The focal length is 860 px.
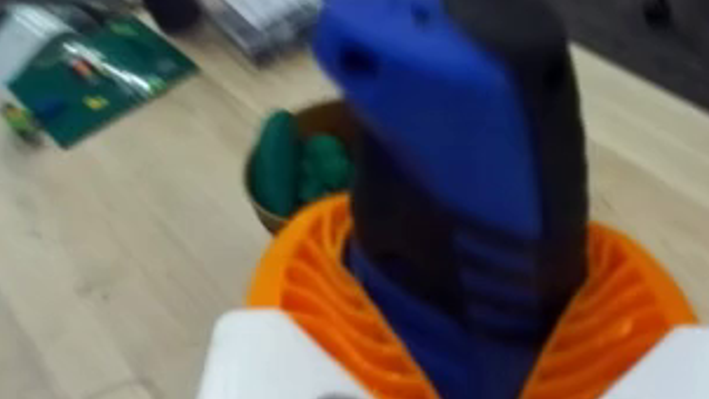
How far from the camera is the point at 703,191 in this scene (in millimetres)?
678

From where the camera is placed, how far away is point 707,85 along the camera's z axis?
1.89 m

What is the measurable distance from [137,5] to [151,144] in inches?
15.89

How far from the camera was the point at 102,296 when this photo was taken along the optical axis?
73.5cm

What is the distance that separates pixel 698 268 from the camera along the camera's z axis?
630 millimetres

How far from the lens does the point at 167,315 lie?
70.4 cm

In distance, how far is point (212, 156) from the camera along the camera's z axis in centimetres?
82.4

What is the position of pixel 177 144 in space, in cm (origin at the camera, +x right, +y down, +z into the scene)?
(-16.7, -5.3, 84.9)

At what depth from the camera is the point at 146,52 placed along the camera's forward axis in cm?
95.7

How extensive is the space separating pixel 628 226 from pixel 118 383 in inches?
16.17

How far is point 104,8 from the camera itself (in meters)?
1.16

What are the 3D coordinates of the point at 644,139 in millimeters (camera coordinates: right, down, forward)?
(253, -53, 727)

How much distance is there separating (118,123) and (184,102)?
2.64 inches

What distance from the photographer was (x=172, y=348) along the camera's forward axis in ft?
2.23

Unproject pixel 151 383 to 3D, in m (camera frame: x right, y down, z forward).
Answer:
(-0.149, 0.137, 0.663)

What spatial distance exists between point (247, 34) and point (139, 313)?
0.33 m
